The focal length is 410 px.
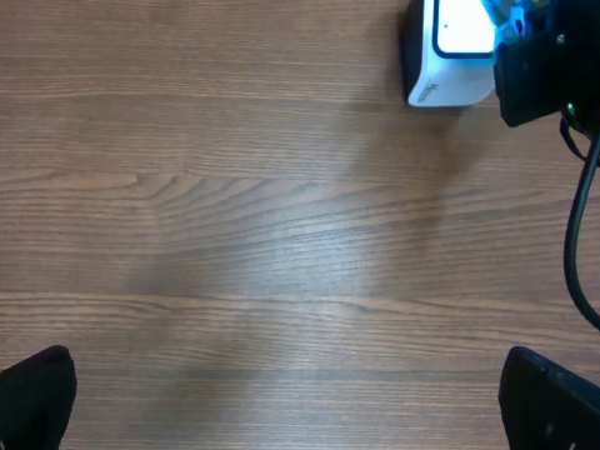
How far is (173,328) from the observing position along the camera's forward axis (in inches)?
15.42

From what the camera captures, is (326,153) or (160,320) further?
(326,153)

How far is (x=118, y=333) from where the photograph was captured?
385 mm

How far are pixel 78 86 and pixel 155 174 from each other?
0.126 metres

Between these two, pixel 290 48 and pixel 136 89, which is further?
pixel 290 48

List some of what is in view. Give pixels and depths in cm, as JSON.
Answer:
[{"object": "scanner", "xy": [444, 56], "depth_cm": 39.7}]

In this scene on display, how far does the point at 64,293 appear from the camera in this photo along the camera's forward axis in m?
0.384

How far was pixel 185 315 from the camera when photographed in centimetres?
39.5

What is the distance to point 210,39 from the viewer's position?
440 millimetres

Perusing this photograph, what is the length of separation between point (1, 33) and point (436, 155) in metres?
0.486

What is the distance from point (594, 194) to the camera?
0.468 m

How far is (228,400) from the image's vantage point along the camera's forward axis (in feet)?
1.274

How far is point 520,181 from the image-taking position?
1.509 ft

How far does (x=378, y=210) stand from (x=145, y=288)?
0.251 metres

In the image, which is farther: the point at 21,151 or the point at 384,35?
the point at 384,35

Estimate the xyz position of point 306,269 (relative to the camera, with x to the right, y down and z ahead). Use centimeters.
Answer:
(0.7, 4.5, 41.6)

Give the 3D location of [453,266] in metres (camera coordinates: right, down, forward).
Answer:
(0.161, 0.044, 0.436)

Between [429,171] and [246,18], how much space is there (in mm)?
264
